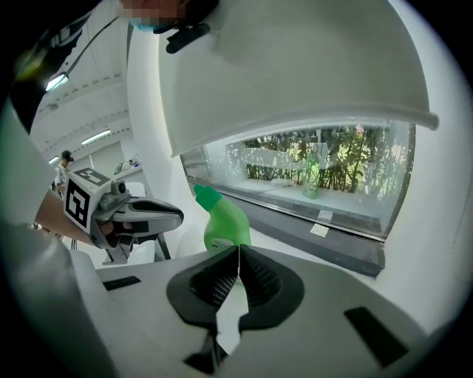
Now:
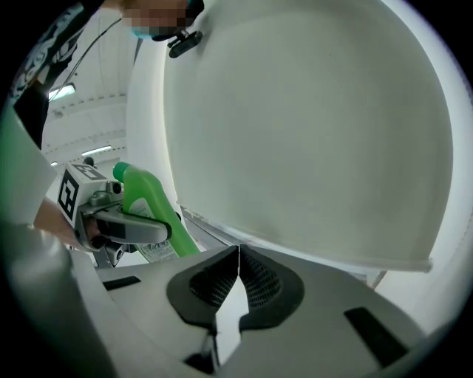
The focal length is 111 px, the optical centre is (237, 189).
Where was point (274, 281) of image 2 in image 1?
on the gripper
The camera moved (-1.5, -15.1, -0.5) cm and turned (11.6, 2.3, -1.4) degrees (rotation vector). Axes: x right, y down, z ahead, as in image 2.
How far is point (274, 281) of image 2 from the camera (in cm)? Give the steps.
Match in image 1: it moves with the camera, so can't triangulate
Estimated depth ≈ 5.8 cm
